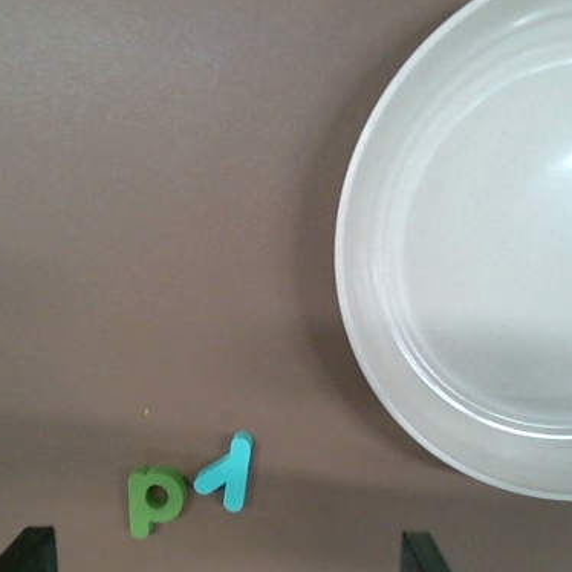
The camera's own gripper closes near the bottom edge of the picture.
What advance is still needed to bring the fingertips level with the plate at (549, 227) (centimetres)?
Answer: 7.7 centimetres.
Quick one: is the plate leftward of the tool tip? True or false?
Answer: False.
